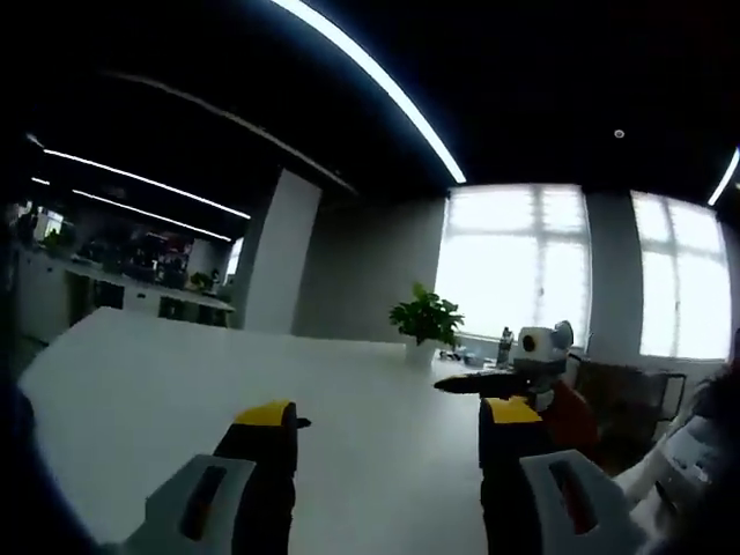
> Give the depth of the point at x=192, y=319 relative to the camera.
3.68m
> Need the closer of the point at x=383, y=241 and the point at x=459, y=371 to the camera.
the point at x=459, y=371
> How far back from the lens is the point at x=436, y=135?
1.76m
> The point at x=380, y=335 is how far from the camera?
2.93m
